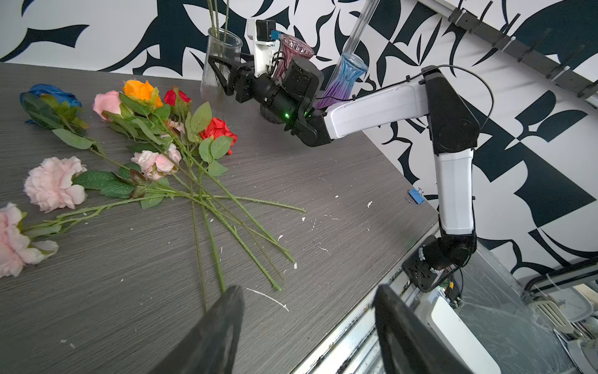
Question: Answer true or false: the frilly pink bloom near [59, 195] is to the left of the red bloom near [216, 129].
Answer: true

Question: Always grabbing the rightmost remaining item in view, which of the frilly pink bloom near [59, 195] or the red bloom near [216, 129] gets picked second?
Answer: the frilly pink bloom

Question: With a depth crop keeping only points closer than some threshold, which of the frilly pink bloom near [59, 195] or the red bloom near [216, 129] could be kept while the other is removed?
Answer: the frilly pink bloom

